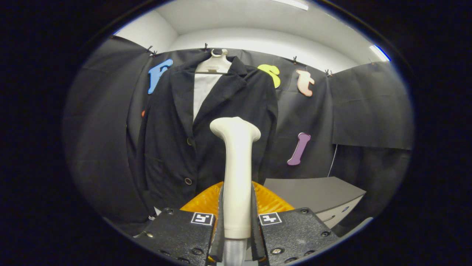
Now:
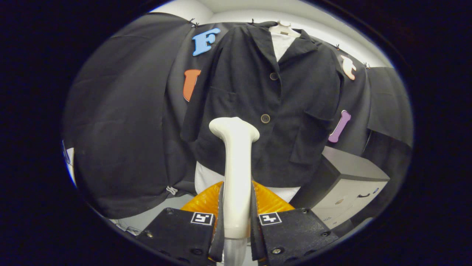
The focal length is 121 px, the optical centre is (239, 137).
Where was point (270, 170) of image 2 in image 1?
hidden
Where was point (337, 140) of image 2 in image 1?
[299, 162]
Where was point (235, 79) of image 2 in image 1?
[159, 145]
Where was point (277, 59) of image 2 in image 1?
[193, 118]
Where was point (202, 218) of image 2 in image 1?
on the gripper
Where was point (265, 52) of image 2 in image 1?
[182, 111]
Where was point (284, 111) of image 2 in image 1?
[202, 172]
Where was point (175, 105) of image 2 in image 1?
[137, 146]
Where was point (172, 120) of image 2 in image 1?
[137, 159]
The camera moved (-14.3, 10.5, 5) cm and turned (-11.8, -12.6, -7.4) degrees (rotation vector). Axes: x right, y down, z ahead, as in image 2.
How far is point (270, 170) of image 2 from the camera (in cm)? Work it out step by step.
In image 1: hidden, so can't triangulate
Depth ≈ 30.0 cm
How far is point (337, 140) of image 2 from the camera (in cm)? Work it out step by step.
In image 1: (299, 162)
Lens distortion: too large to triangulate
Depth ≈ 74.1 cm
